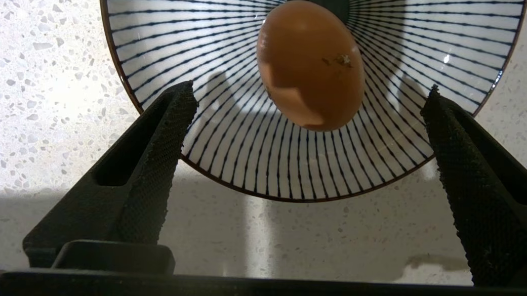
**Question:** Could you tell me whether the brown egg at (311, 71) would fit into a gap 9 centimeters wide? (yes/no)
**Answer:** Yes.

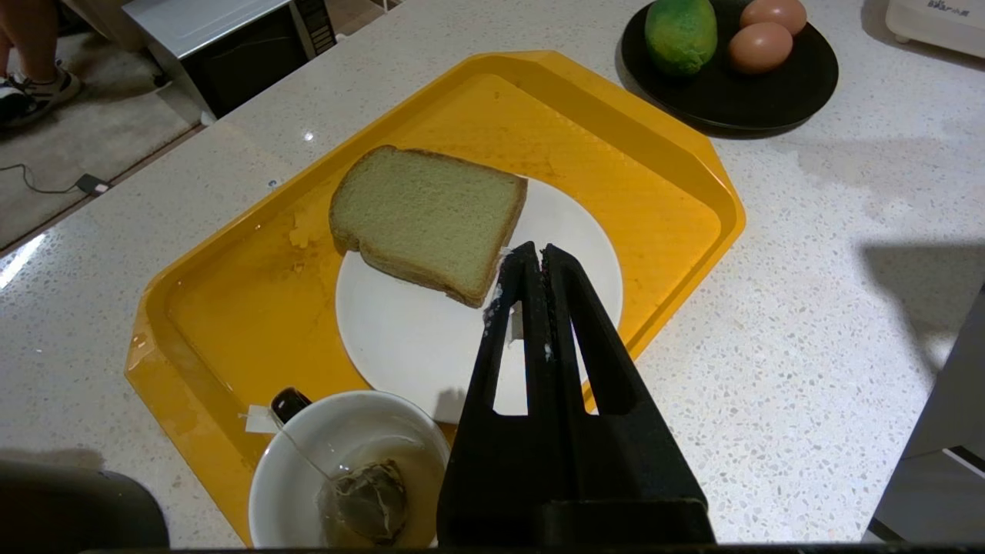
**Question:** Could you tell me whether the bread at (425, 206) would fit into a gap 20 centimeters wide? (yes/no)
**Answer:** Yes.

